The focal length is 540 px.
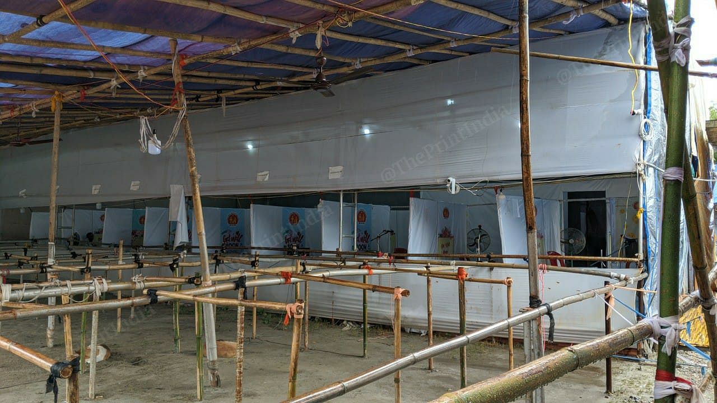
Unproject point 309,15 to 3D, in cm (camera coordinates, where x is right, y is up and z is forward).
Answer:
(-54, 206, 594)

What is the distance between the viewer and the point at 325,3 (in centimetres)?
567

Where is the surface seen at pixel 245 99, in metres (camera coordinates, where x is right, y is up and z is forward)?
(-2.39, 2.14, 11.28)

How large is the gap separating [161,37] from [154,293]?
3445 mm

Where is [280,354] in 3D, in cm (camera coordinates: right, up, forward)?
(-108, -213, 744)

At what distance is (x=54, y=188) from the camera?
862 cm

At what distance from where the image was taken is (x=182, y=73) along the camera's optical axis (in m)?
7.94

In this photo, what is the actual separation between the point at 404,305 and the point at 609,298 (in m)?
3.64

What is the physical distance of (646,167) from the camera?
6941mm

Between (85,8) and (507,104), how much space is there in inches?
221

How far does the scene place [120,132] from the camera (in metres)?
13.5

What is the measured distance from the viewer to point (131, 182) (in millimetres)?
13094

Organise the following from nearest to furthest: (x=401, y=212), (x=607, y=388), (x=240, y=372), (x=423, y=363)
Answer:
(x=240, y=372) < (x=607, y=388) < (x=423, y=363) < (x=401, y=212)

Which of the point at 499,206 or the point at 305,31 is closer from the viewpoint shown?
the point at 305,31

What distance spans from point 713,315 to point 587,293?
1568 millimetres

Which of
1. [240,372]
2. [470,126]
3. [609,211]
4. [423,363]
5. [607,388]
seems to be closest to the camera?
[240,372]

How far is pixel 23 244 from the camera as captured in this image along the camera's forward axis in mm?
12703

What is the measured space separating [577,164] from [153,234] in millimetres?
10257

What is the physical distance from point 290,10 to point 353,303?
5338 mm

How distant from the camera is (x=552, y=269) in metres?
6.87

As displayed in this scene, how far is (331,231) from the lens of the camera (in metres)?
10.5

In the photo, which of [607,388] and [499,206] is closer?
[607,388]

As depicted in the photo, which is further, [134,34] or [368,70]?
[368,70]
